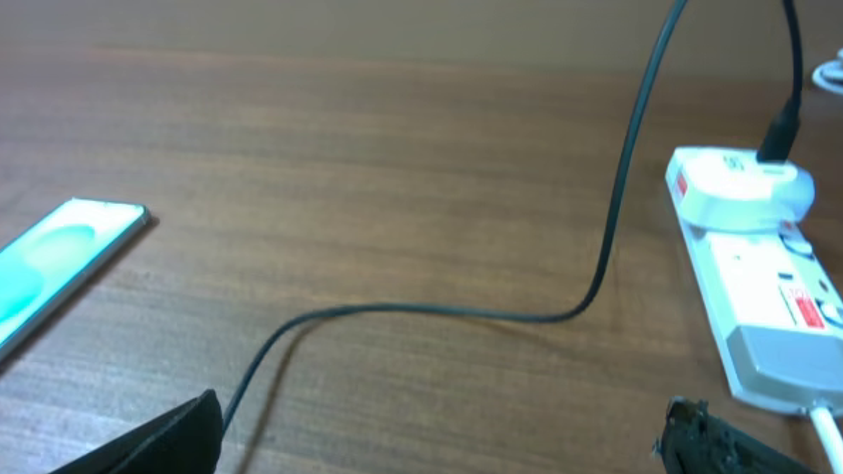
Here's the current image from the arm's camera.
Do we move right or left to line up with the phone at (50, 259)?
The answer is left.
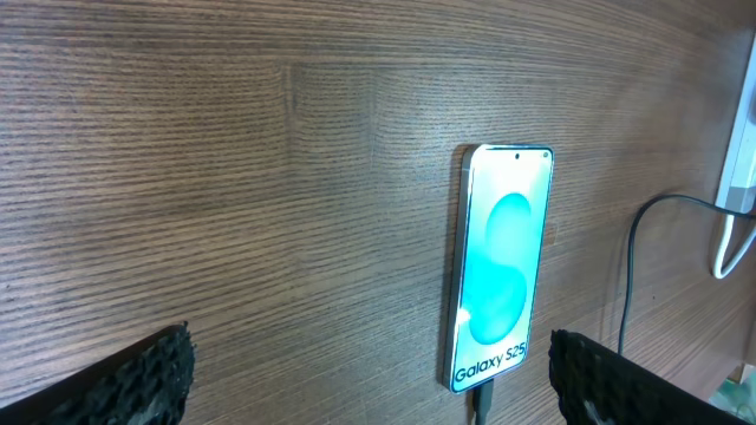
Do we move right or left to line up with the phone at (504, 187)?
The answer is right.
